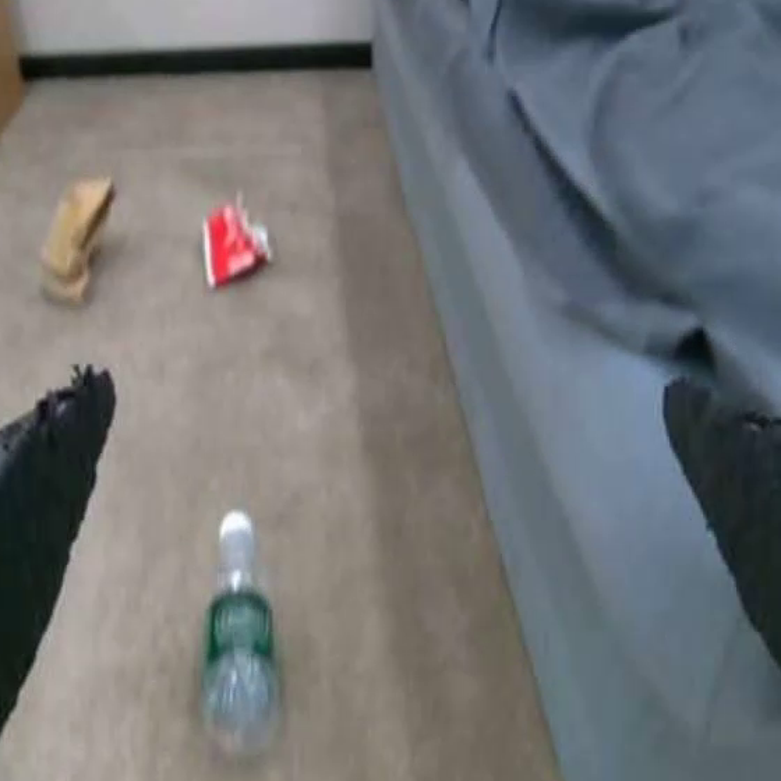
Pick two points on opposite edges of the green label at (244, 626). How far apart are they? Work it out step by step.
True size ≈ 5.1 cm
Endpoints: (207, 629), (271, 624)
Apparent size = √((271 − 207)² + (629 − 624)²) = 64 px
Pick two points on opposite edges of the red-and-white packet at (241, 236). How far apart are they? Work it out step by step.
True size ≈ 10.0 cm
Endpoints: (203, 252), (264, 227)
Apparent size = √((264 − 203)² + (252 − 227)²) = 66 px
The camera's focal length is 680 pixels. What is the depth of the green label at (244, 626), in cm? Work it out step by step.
Depth = focal length × true size ÷ apparent size = 680 × 5.1 ÷ 64 = 54.2 cm
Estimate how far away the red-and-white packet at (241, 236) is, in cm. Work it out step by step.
Depth = focal length × true size ÷ apparent size = 680 × 10.0 ÷ 66 = 103.0 cm
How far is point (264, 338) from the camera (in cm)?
93.2
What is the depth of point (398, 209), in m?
1.186
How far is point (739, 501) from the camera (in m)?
0.104
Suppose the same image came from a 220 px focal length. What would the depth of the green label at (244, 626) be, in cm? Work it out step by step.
Depth = focal length × true size ÷ apparent size = 220 × 5.1 ÷ 64 = 17.5 cm
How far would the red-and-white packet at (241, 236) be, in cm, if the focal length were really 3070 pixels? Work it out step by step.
Depth = focal length × true size ÷ apparent size = 3070 × 10.0 ÷ 66 = 465.2 cm
